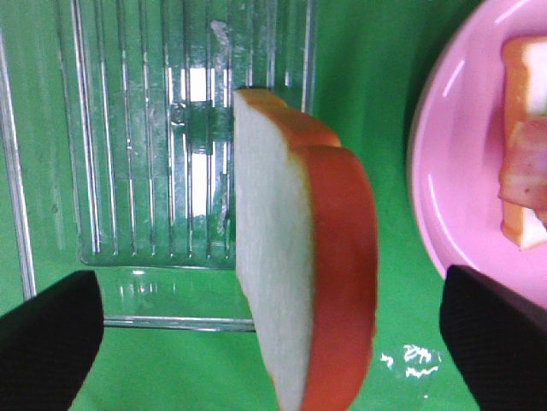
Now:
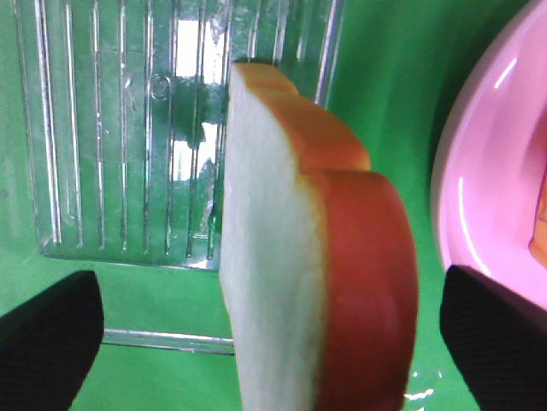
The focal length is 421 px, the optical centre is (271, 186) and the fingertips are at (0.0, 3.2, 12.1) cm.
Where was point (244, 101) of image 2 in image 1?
[247, 116]
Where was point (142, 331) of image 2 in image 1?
[175, 317]
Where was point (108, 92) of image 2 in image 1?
[136, 121]
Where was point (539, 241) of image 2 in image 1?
[508, 221]
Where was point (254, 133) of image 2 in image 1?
[256, 137]
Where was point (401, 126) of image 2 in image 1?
[376, 132]
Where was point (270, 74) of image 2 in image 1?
[265, 95]
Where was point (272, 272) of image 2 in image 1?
[278, 233]
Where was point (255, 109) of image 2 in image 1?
[256, 119]
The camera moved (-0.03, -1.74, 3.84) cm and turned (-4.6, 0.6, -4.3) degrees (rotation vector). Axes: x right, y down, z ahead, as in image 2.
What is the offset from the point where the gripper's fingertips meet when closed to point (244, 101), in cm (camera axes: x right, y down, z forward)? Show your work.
In image 1: (247, 116)
Lens distortion: small
Without the rotation = (247, 116) rotated by (4.6, -0.6, 4.3) degrees = (249, 79)
Shift in y = 79 - 101 = -22 px
Pixels from centre = 79 - 186 = -107 px
Depth = (focal length * move down - pixels from centre * move ahead) / shift = (421 * (-1.74) - (-107) * 3.84) / (-22) = (-732.54 - (-410.88)) / (-22) = -321.66 / (-22) = 14.6 cm
Right of the camera = (x - centre x) * depth / focal length = (244 - 271) * 14.6 / 421 = -0.9 cm
Down from the camera = (y - centre y) * depth / focal length = (101 - 186) * 14.6 / 421 = -2.9 cm
Offset = (right, down, depth) - fingertips = (-0.9, -2.9, 14.6) - (0.0, 3.2, 12.1) = (-0.9, -6.1, 2.5) cm
Would the fingertips close on that exact spot? no
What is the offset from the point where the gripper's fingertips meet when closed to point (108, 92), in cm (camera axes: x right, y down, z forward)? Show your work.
In image 1: (136, 121)
Lens distortion: small
Without the rotation = (136, 121) rotated by (4.6, -0.6, 4.3) degrees = (135, 75)
Shift in x = 135 - 108 = 27 px
Pixels from centre = 135 - 271 = -136 px
Depth = (focal length * move right - pixels from centre * move ahead) / shift = (421 * (-0.03) - (-136) * 3.84) / 27 = (-12.63 - (-522.24)) / 27 = 509.61 / 27 = 18.9 cm
Right of the camera = (x - centre x) * depth / focal length = (108 - 271) * 18.9 / 421 = -7.3 cm
Down from the camera = (y - centre y) * depth / focal length = (92 - 186) * 18.9 / 421 = -4.2 cm
Offset = (right, down, depth) - fingertips = (-7.3, -4.2, 18.9) - (0.0, 3.2, 12.1) = (-7.3, -7.4, 6.8) cm
Would the fingertips close on that exact spot? no
